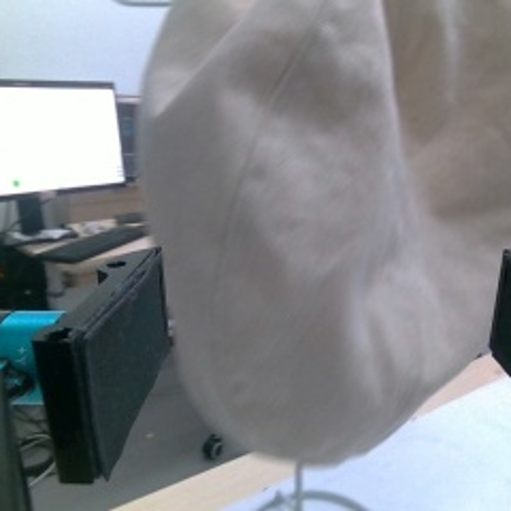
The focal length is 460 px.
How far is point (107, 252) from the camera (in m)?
1.413
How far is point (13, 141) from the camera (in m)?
1.471
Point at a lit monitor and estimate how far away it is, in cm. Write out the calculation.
Position in the image: (9, 137)
Endpoints: (9, 79), (9, 196)
Apparent size = 196 - 79 = 117 px
Actual size ~ 36.6 cm
Distance from the camera = focal length * actual size / apparent size = 460 * 36.6 / 117 = 143.9 cm
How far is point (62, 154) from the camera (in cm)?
157.6
